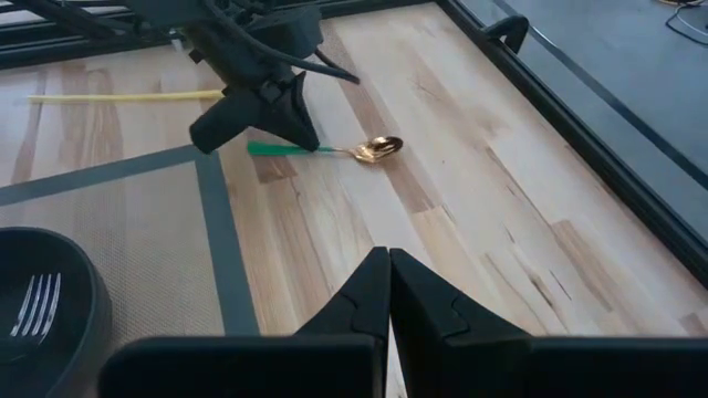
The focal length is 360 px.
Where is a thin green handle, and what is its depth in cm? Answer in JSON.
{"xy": [259, 148], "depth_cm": 40.1}
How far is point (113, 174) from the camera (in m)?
0.372
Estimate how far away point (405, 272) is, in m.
0.086
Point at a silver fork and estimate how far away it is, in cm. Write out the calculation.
Location: (40, 303)
Opposite edges: (18, 311), (50, 327)
Size in the image = √((50 − 18)² + (327 − 311)²) = 36 px
Actual size ≈ 2.8 cm
Distance from the camera = focal length × actual size / size in the image = 360 × 2.8 / 36 = 28.0 cm
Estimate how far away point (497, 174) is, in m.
0.393
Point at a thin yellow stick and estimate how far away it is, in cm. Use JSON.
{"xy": [131, 97], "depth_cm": 44.0}
